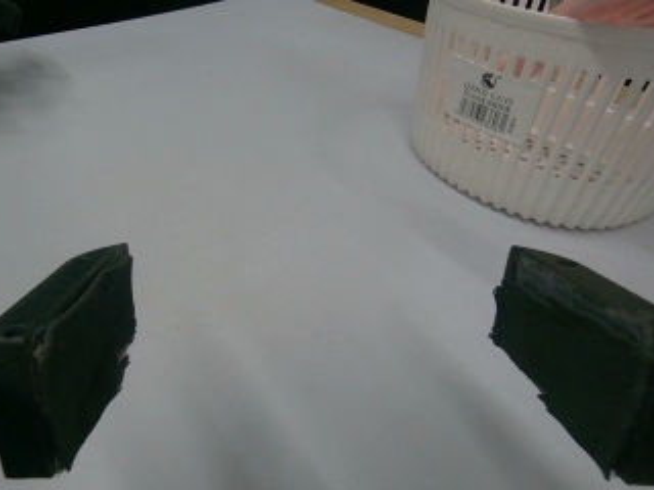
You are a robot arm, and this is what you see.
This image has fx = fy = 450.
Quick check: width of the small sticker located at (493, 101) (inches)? 1.0 inches, roughly.
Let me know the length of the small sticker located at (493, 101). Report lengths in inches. 1.8 inches end to end.
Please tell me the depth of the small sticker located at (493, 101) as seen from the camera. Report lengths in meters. It's roughly 0.213 meters from the lens.
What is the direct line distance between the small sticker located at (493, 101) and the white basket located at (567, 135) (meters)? 0.036 meters or so.
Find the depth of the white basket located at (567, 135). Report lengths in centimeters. 20.0 centimeters.
